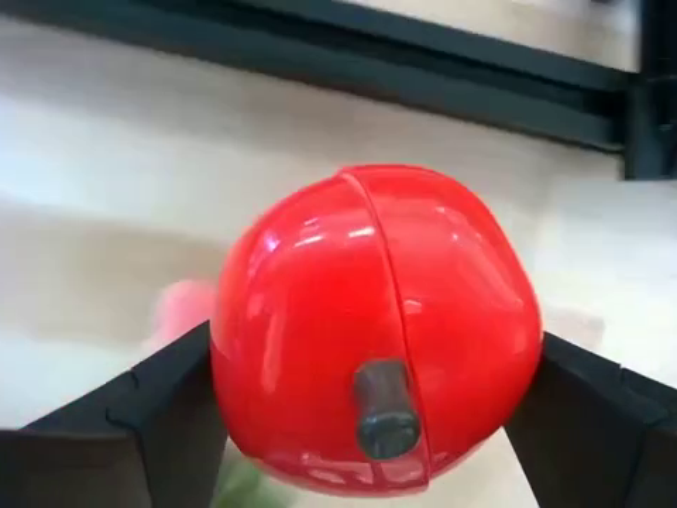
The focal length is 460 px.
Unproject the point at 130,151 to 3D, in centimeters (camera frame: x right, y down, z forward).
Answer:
(-6.3, -3.1, 13.8)

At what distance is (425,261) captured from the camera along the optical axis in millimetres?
70

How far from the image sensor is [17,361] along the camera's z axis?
146mm

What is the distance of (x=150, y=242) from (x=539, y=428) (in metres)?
0.117

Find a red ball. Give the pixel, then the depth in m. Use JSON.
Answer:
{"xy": [374, 328], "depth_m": 0.068}

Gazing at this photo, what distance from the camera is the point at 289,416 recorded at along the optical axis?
0.070 meters

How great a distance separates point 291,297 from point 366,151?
8.4 centimetres

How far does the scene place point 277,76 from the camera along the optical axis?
5.38 inches

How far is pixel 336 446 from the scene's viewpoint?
2.82 inches

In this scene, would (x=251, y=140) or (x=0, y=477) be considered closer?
(x=0, y=477)

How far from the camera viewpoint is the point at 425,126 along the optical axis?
0.465ft

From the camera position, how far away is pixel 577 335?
0.155m

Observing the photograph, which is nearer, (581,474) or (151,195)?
(581,474)

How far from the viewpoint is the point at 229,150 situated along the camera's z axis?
0.139m

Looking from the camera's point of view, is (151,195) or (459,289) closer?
(459,289)

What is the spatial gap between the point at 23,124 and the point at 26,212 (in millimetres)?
26

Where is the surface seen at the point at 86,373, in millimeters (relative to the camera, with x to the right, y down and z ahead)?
(-82, 39, 148)
